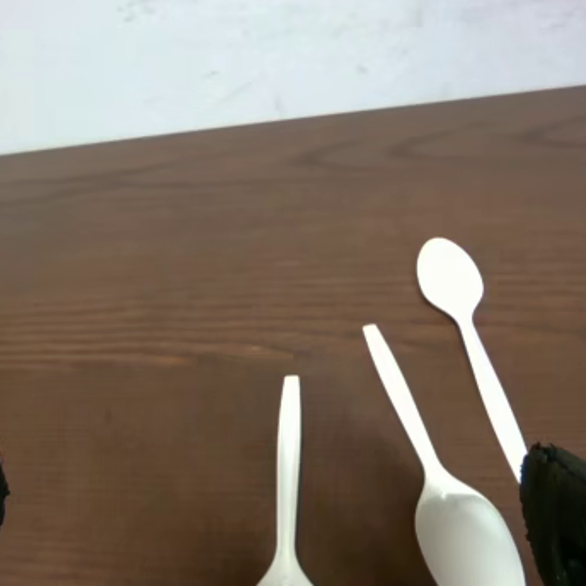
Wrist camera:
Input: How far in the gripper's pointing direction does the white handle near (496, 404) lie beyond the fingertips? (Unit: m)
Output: 0.152 meters.
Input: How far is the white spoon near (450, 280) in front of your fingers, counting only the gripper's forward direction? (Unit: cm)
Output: 24.3 centimeters.
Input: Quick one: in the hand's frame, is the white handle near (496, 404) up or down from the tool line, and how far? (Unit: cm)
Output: 10.7 centimeters down.
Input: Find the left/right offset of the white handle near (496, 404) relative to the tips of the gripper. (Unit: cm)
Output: 12.2 centimeters to the right.
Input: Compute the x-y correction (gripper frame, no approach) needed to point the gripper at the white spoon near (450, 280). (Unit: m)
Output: 0.122 meters to the right, 0.081 meters down.
